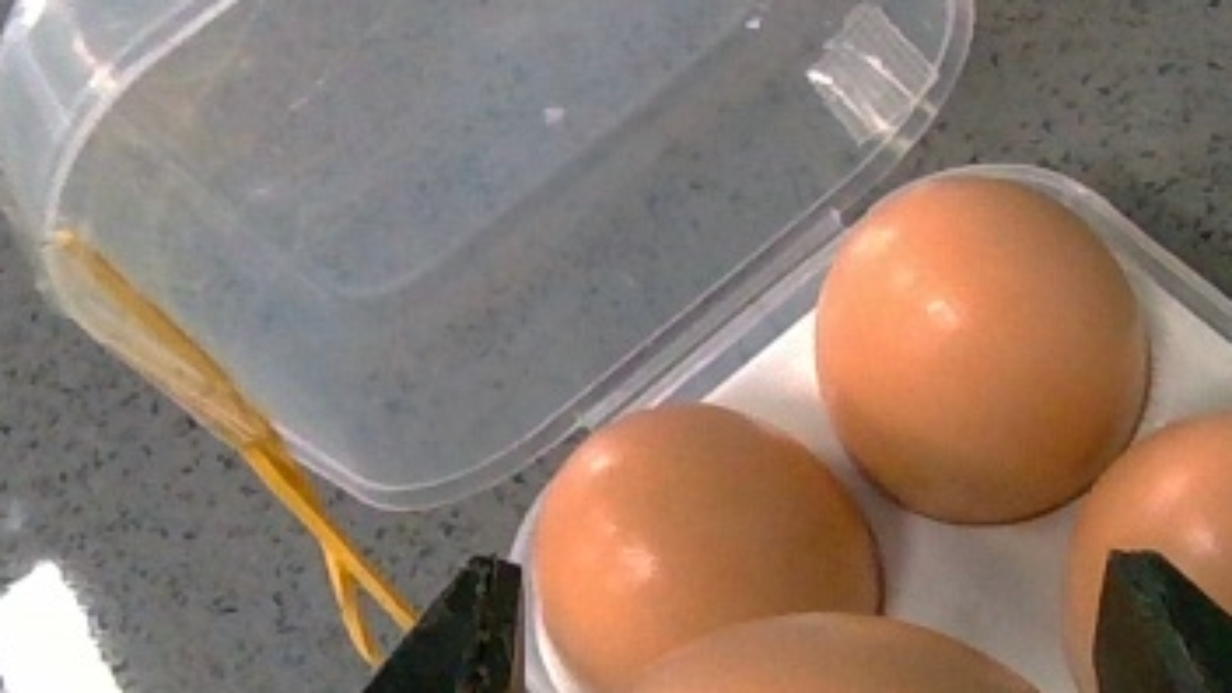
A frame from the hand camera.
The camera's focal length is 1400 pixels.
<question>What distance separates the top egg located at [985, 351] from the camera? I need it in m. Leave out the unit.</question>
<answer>0.167</answer>
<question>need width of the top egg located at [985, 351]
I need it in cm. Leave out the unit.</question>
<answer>4.1</answer>
